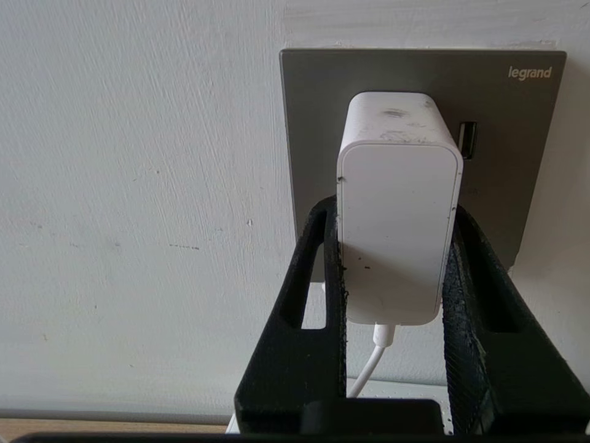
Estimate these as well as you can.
The distance separating the white adapter and the dark grey wall socket is roughly 0.06m.
In real life, the white adapter is about 0.07m long.
The breadth of the white adapter is about 0.03m.
